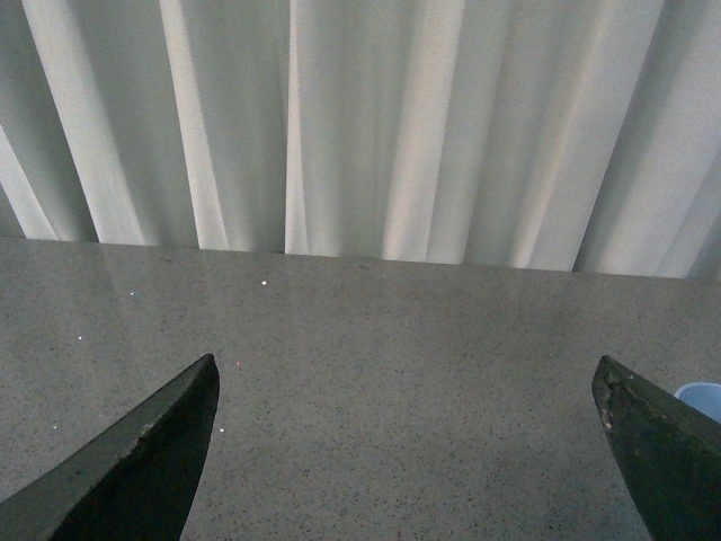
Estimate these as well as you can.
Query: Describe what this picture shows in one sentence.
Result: Two dark gripper fingers reach over a mostly bare grey speckled surface, with a pale curtain behind and a light blue round-rimmed object partly hidden at the right edge.
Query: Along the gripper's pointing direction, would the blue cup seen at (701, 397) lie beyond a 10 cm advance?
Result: Yes
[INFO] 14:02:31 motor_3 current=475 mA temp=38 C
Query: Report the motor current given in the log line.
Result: 475 mA
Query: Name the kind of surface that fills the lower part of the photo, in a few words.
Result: A grey, speckled flat surface
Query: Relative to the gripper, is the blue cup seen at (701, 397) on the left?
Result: No
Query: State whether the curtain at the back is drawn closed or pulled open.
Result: The curtain is drawn closed across the whole background.
